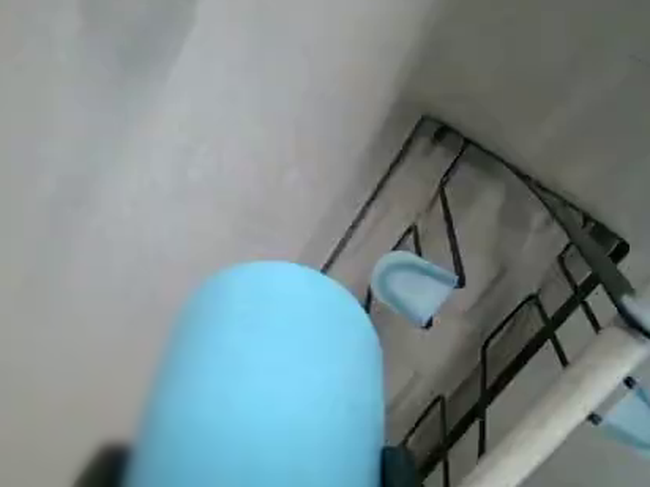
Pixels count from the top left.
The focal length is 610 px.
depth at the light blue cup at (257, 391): 125 millimetres
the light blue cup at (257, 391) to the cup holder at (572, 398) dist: 108 millimetres
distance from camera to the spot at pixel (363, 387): 143 millimetres
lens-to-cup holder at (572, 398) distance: 186 millimetres
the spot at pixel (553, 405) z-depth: 189 millimetres
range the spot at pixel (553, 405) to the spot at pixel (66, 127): 298 millimetres
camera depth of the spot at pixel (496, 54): 325 millimetres
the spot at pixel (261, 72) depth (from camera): 335 millimetres
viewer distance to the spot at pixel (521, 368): 374 millimetres
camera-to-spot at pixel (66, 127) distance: 351 millimetres
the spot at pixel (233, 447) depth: 114 millimetres
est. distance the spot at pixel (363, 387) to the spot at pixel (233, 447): 40 millimetres
